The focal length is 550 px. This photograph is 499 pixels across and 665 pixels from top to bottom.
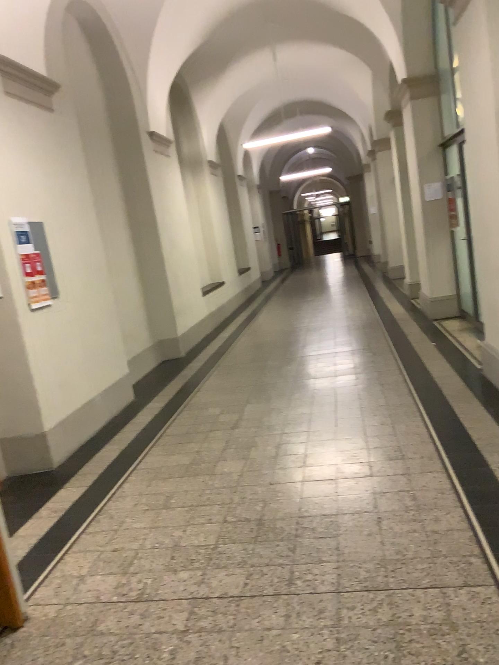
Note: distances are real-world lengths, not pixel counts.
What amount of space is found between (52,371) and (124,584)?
2124mm

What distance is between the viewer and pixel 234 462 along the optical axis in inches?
146

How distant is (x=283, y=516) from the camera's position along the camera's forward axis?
2.90 meters

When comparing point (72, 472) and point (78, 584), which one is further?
point (72, 472)

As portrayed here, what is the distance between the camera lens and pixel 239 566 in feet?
8.24

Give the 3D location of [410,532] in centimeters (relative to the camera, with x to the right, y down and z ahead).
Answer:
(75, 96, 256)

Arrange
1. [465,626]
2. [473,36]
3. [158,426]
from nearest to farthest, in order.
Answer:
[465,626] < [473,36] < [158,426]

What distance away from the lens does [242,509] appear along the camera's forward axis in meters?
3.05

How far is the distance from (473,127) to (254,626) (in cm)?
379

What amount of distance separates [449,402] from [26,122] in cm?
375

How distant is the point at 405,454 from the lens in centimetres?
339

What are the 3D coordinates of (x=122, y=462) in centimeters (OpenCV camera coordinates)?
(-92, 100, 401)

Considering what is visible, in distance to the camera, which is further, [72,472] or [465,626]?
[72,472]

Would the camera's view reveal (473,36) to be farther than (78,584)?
Yes

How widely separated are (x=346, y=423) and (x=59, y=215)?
2852 mm

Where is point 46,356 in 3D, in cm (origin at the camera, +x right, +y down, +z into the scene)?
(-153, 23, 418)

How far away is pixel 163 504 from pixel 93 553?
0.53 m

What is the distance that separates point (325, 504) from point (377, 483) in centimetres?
35

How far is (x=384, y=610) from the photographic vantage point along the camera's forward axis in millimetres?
2086

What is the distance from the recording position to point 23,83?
4223 millimetres

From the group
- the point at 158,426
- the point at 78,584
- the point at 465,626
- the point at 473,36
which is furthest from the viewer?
the point at 158,426

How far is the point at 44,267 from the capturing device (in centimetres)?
422

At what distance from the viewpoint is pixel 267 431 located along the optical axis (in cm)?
416
